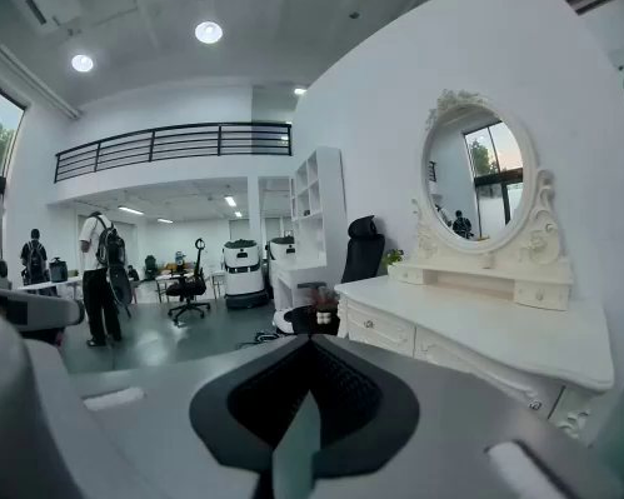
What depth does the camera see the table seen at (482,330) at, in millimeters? I'd say 347 millimeters.
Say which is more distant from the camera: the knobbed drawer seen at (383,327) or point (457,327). The knobbed drawer seen at (383,327) is the more distant one.
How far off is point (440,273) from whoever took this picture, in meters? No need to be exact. It's 0.73 meters away.
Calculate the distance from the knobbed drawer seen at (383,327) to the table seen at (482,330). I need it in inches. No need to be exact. Around 13 inches.
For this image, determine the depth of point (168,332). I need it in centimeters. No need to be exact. Around 195 centimeters.
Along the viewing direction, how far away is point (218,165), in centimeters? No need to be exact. That's 334 centimeters.
